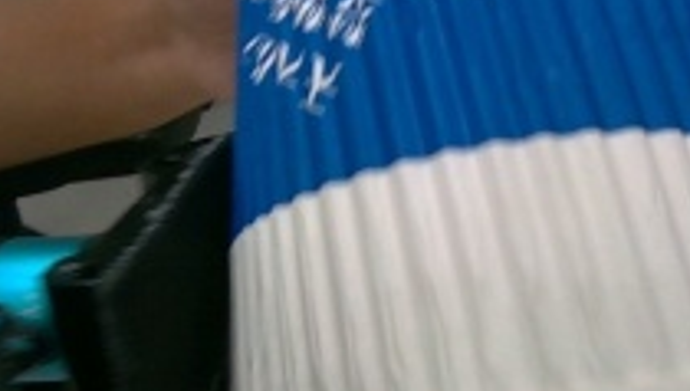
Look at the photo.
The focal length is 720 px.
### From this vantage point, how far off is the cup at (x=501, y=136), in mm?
81mm

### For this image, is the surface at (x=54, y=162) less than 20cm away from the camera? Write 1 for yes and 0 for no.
0

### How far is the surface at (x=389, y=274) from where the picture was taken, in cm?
8.7cm

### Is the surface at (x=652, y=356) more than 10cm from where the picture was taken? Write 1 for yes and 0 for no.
0

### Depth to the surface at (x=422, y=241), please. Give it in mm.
82mm

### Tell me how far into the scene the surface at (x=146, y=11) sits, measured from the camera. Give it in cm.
30.5cm

